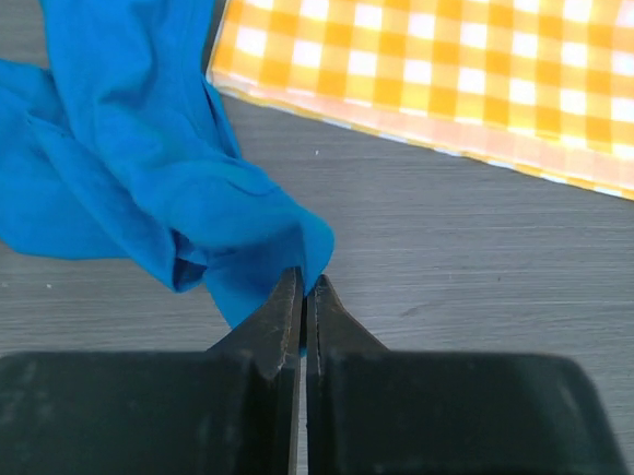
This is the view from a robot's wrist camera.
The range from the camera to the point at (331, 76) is 0.390 m.
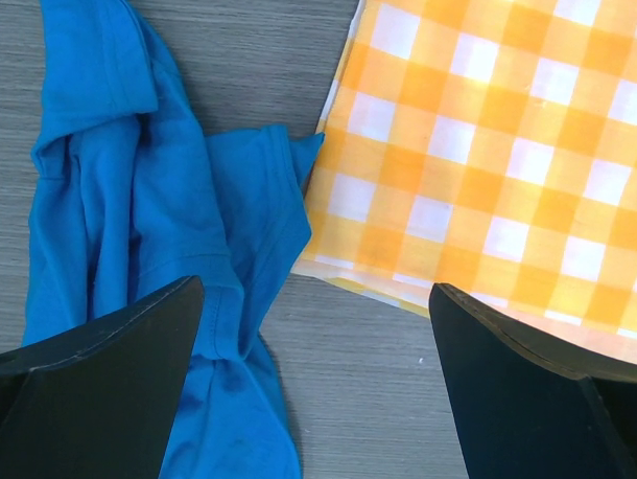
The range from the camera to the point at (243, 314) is 0.238 m.
